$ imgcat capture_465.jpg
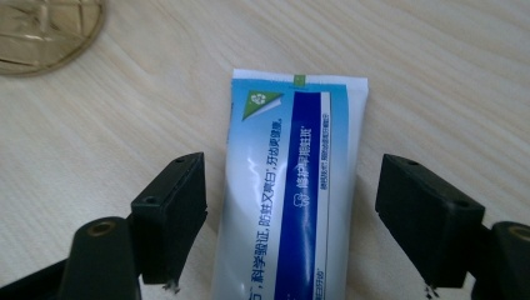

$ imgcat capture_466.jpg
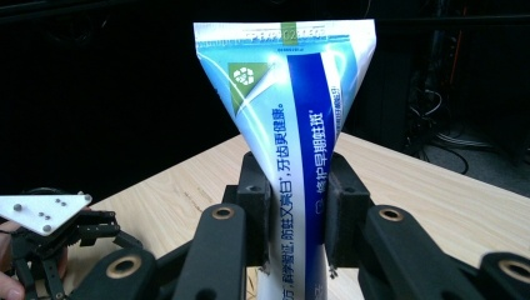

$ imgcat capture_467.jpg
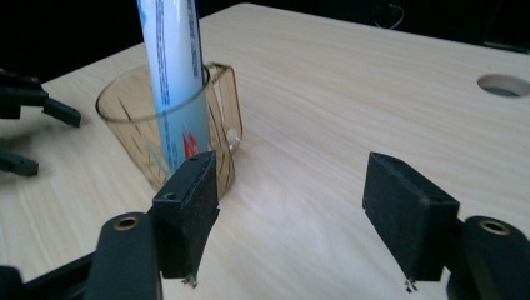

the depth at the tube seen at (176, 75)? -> roughly 178 millimeters
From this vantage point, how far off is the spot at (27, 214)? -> roughly 252 millimeters
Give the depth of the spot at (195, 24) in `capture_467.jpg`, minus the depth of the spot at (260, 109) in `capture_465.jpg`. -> 71 millimeters
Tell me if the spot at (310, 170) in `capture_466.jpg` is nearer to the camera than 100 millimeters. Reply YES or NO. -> YES
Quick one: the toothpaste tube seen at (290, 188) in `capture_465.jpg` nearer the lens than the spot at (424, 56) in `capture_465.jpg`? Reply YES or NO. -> YES
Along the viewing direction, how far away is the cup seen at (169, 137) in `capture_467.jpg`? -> roughly 173 millimeters
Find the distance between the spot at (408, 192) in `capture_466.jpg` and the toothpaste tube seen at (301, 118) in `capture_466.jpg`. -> roughly 385 millimeters
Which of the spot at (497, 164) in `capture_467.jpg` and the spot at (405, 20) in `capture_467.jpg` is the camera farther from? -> the spot at (405, 20) in `capture_467.jpg`
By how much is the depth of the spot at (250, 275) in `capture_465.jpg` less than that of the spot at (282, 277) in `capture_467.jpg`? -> 99 millimeters
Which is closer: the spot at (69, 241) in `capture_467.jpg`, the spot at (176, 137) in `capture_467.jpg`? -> the spot at (176, 137) in `capture_467.jpg`
